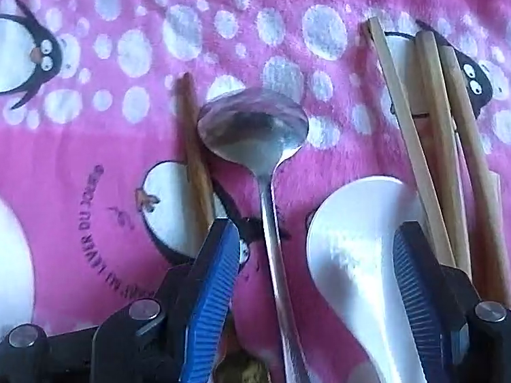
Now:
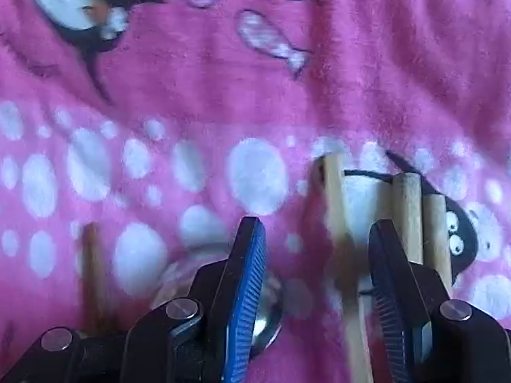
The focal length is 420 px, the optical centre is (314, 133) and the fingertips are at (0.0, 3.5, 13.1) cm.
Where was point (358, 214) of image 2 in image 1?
[400, 62]
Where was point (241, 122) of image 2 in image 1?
out of view
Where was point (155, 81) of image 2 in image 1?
out of view
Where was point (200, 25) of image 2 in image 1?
out of view
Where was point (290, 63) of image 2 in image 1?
out of view
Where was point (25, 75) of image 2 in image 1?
out of view
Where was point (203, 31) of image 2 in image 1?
out of view
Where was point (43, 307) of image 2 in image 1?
[136, 146]
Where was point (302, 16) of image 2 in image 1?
out of view
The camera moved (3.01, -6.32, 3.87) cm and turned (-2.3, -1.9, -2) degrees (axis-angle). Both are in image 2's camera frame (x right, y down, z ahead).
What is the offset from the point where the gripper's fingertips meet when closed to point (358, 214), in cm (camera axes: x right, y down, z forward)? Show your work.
Match in image 1: (400, 62)
Lens distortion: small
With the camera's turn undone = (400, 62) rotated by (2.3, 1.9, 2) degrees = (418, 47)
Shift in y = 47 − 214 = -167 px
Pixels from centre = 47 − 133 = -86 px
Depth = (focal length × move down − pixels from centre × move ahead) / shift = (420 × (-6.32) − (-86) × 3.87) / (-167) = (-2654.4 − (-332.82)) / (-167) = -2321.58 / (-167) = 13.9 cm
Right of the camera = (x − centre x) × depth / focal length = (358 − 314) × 13.9 / 420 = 1.5 cm
Down from the camera = (y − centre y) × depth / focal length = (214 − 133) × 13.9 / 420 = 2.7 cm
From the fingertips = (right, down, depth) − fingertips = (1.5, 2.7, 13.9) − (0.0, 3.5, 13.1) = (1.5, -0.8, 0.8) cm
Between the fingers? maybe
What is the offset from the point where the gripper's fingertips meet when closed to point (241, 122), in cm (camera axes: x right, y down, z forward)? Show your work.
Match in image 1: out of view, so can't triangulate
Estimated depth ≈ 13.3 cm
Right of the camera = (x − centre x) × depth / focal length = (241 − 314) × 13.3 / 420 = -2.3 cm
Down from the camera = (y − centre y) × depth / focal length = (122 − 133) × 13.3 / 420 = -0.3 cm
From the fingertips = (right, down, depth) − fingertips = (-2.3, -0.3, 13.3) − (0.0, 3.5, 13.1) = (-2.3, -3.8, 0.2) cm
Between the fingers? no
